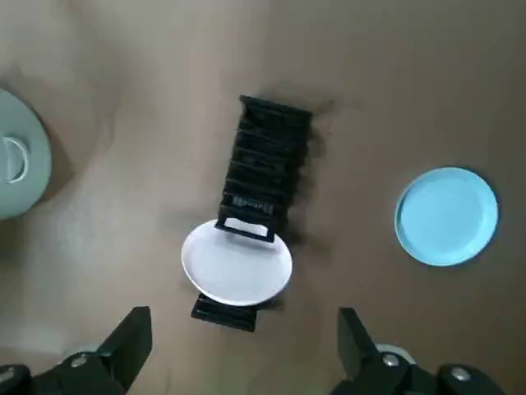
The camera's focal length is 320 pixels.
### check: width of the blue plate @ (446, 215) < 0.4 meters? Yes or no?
Yes

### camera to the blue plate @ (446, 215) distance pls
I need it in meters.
Around 0.596 meters.

